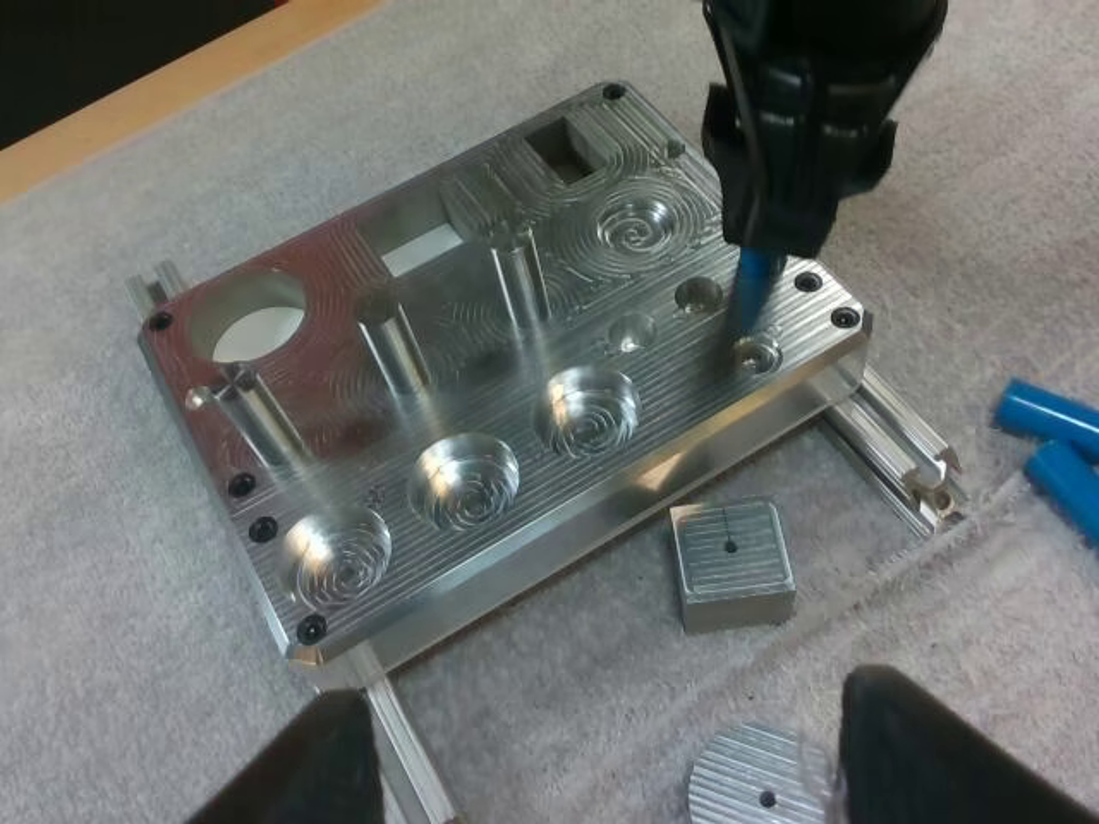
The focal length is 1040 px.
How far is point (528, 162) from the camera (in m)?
0.458
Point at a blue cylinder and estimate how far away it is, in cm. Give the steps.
Position in the image: (1027, 411)
Edge pixels: (1045, 438), (1061, 396)
Span in pixels = √((1061 − 1045)² + (438 − 396)²) = 45 px
Real span ≈ 1.7 cm
Distance = focal length × real span / span in pixels = 1040 × 1.7 / 45 = 39.3 cm
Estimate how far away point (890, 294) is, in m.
0.468
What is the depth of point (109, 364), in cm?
50.2
